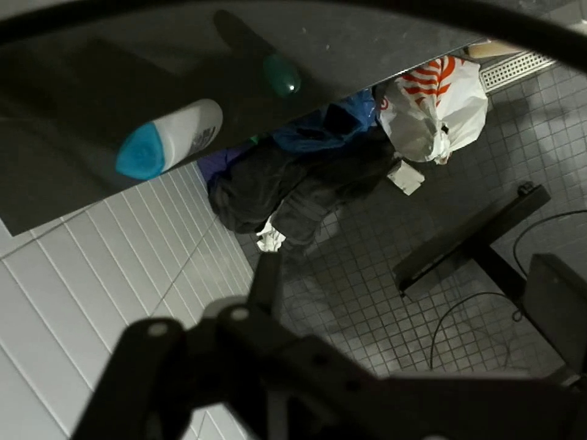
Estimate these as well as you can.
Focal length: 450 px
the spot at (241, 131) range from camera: 57 cm
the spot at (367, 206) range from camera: 163 cm
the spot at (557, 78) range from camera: 148 cm
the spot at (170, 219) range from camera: 117 cm
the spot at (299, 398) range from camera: 9 cm
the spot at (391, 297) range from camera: 173 cm
